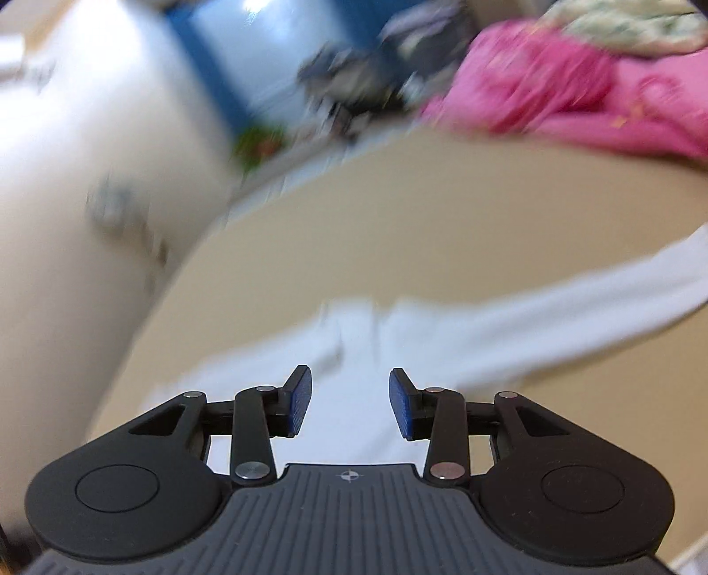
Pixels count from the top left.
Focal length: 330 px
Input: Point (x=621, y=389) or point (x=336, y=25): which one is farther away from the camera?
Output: Point (x=336, y=25).
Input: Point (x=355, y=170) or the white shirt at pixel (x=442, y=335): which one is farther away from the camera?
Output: Point (x=355, y=170).
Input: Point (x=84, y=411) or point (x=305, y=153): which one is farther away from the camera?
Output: Point (x=305, y=153).
